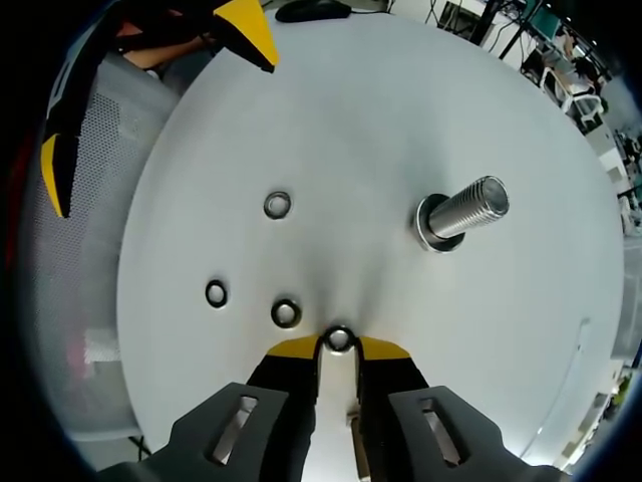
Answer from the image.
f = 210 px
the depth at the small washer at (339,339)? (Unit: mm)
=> Somewhere near 120 mm.
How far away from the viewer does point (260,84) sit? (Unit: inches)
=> Its depth is about 6.0 in.
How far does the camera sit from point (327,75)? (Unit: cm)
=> Depth: 15.1 cm.
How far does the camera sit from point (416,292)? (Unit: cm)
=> It's 12.4 cm away.
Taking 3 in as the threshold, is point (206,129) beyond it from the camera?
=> yes
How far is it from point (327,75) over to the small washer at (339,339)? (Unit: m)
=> It comes to 0.215 m.
